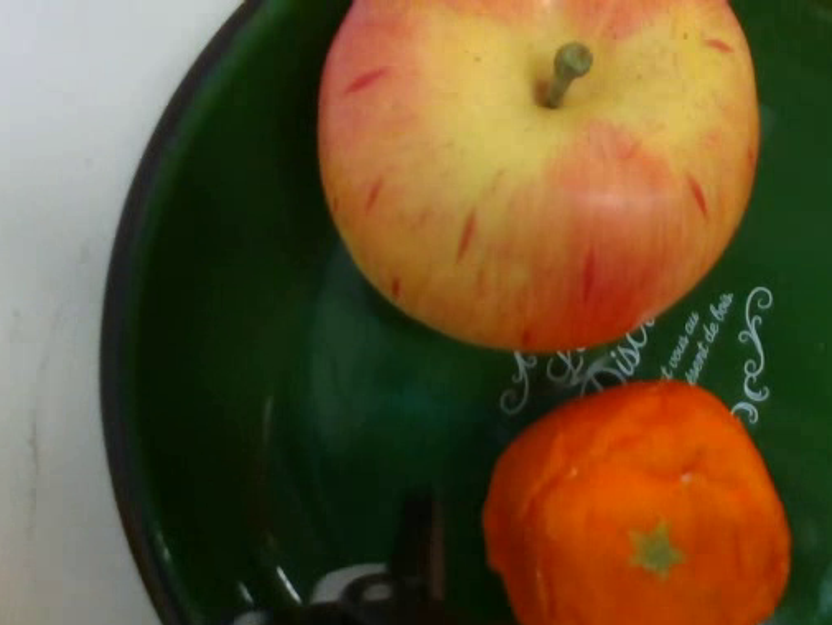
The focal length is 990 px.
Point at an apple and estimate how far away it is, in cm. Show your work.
Position in the image: (537, 164)
Endpoints: (322, 176), (753, 176)
Apparent span = 753 - 322 = 431 px
Real span: about 7.7 cm
Depth = focal length * real span / apparent span = 990 * 7.7 / 431 = 17.7 cm
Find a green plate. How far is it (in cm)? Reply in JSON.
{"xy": [277, 404], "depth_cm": 22.1}
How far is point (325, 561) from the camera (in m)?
0.219
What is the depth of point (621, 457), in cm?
18.2
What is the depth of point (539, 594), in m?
0.183
